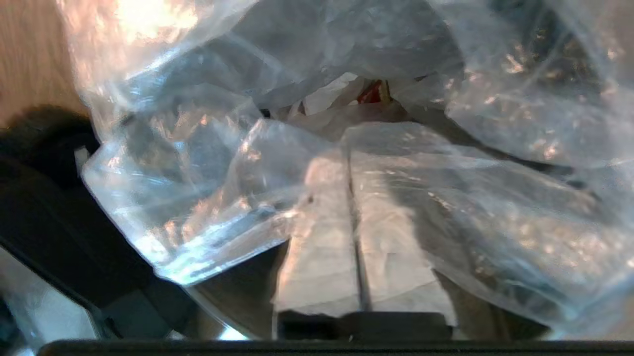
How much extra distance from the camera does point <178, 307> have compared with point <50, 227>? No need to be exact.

~20 centimetres

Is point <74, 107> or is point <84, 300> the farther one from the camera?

Point <74, 107>

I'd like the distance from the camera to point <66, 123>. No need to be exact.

~47 centimetres

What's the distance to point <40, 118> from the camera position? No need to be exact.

~45 centimetres

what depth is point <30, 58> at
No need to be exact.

~53 centimetres

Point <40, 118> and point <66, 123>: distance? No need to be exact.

~3 centimetres

